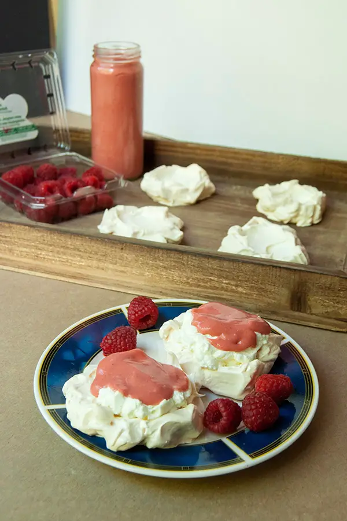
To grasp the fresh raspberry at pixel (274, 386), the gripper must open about 1.8 cm.
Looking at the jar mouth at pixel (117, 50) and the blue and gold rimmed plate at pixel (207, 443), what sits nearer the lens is the blue and gold rimmed plate.
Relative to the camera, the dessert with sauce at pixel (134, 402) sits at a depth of 59.7 cm.
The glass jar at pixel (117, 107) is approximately 5.7 cm in width.
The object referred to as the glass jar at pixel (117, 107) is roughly 15.0 cm long.
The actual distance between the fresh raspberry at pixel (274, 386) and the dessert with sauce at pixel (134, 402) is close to 10.3 cm.
